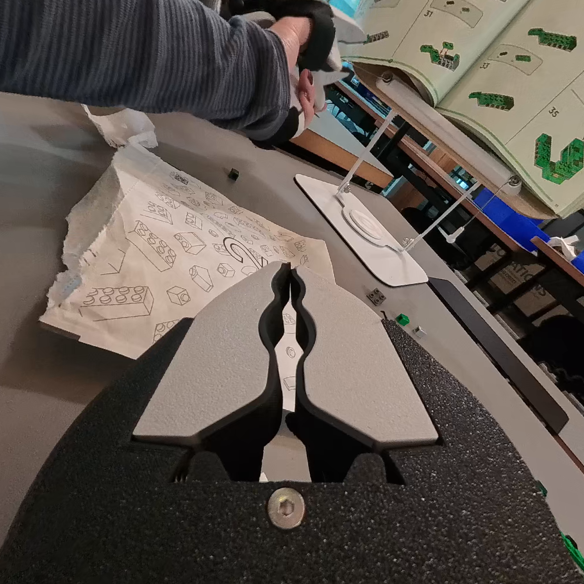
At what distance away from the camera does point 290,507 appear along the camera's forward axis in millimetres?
51

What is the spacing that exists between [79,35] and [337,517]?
0.752 ft

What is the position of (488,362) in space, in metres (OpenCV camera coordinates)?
(0.253, 0.092, 0.408)

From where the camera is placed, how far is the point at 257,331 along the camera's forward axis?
0.09 meters

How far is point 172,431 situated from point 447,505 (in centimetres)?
5.2

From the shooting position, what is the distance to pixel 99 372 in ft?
0.46

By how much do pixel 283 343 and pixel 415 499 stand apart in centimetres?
15.4

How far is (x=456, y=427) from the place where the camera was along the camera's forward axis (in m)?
0.07

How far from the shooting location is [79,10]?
0.15 m

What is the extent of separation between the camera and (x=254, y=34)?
0.22 m

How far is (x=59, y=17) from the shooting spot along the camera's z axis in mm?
152

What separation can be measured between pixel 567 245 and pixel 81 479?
204.7 centimetres

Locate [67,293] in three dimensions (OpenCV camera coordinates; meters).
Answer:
(-0.096, 0.001, 0.134)

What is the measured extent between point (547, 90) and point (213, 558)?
18.87 inches

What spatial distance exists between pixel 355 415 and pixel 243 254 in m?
0.17

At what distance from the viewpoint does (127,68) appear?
17.9 centimetres

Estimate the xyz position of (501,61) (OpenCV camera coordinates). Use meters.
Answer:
(0.230, -0.252, 0.347)

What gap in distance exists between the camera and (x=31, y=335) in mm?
135
